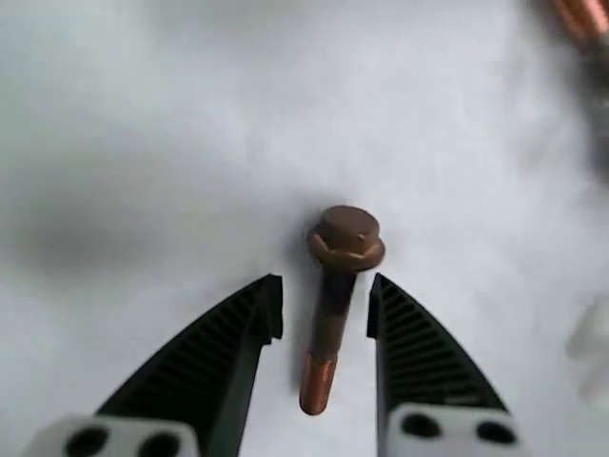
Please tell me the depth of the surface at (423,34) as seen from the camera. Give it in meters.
~0.110 meters
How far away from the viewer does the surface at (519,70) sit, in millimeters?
~115 millimeters
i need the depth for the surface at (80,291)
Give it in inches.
~5.8 inches
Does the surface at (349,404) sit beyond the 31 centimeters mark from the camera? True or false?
False
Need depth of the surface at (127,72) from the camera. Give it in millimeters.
~118 millimeters
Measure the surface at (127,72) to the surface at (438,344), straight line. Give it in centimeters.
~10.7 centimeters
